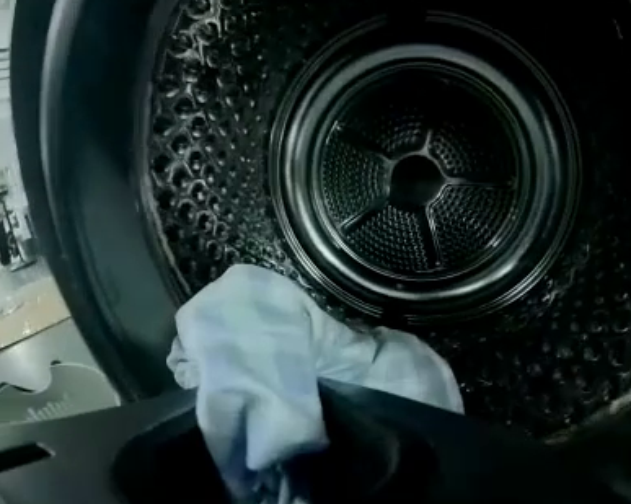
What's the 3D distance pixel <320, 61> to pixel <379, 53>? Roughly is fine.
Pixel <320, 61> and pixel <379, 53> are 11cm apart.
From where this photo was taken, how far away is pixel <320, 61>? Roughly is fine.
The distance from the camera to pixel <320, 61> comes out to 39cm.
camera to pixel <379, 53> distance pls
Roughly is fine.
The camera depth at pixel <379, 53> is 37cm.
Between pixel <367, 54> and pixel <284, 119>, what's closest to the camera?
Of the two, pixel <367, 54> and pixel <284, 119>, the one nearest the camera is pixel <367, 54>.
